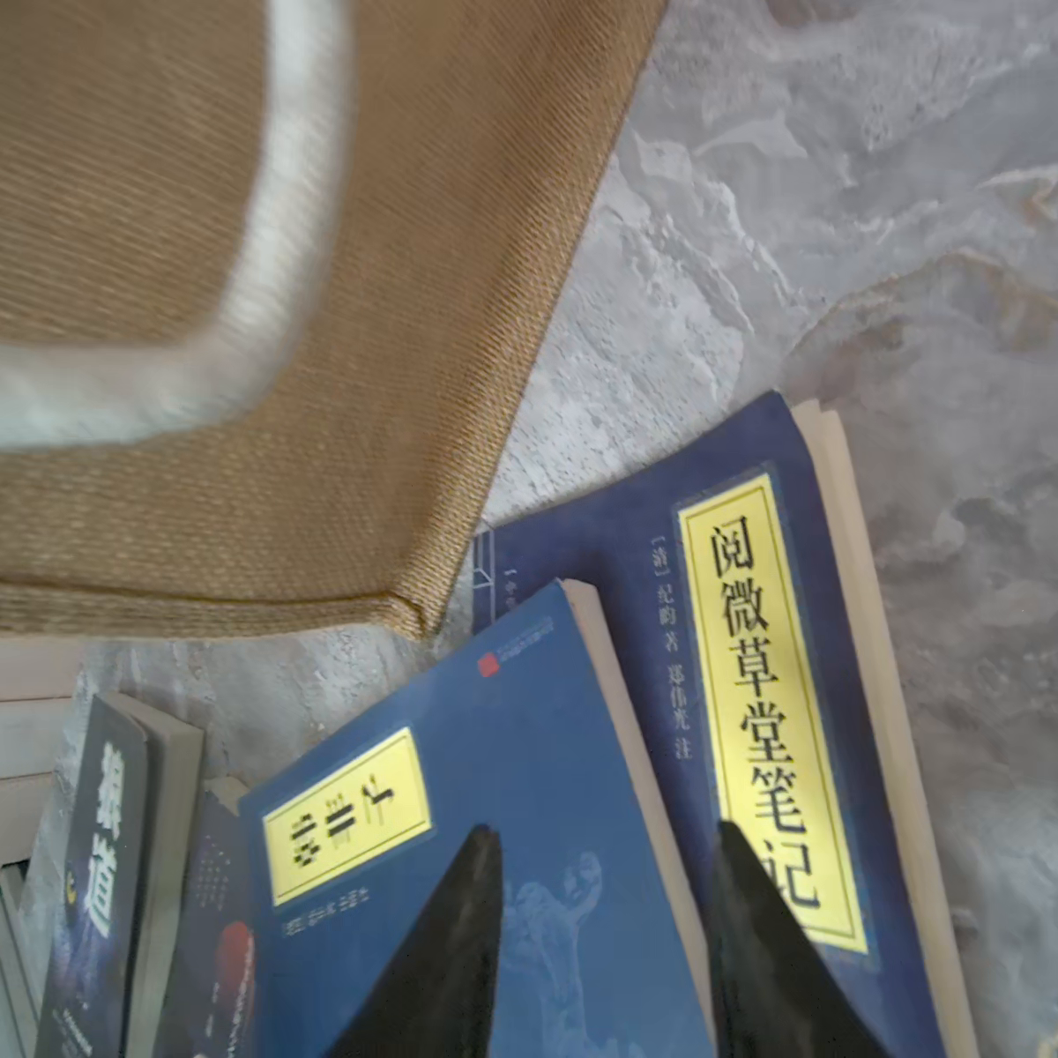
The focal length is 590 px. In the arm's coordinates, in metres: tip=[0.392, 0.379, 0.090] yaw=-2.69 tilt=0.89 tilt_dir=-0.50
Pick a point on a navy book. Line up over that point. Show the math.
Navy book: pixel (503, 743)
Spot straight below the gripper: (743, 802)
Error right in the image ≈ -0.069 m
Error up in the image ≈ 0.008 m
Image right, in the arm's axes = (cos(yaw), sin(yaw)) = (cos(-2.69), sin(-2.69)) = (-0.900, -0.436)
Image up, in the arm's axes = (-sin(yaw), cos(yaw)) = (0.436, -0.900)
Move = error right * image right + error up * image up = -0.069 * (-0.900, -0.436) + 0.008 * (0.436, -0.900) = (0.066, 0.023) m
Target = tip + move = (0.392, 0.379) + (0.066, 0.023) = (0.458, 0.402) m
Distance to move = sqrt(0.066^2 + 0.023^2) = 0.070 m
Lined up already (within 0.02 m)? 0.070 >= 0.02, so no
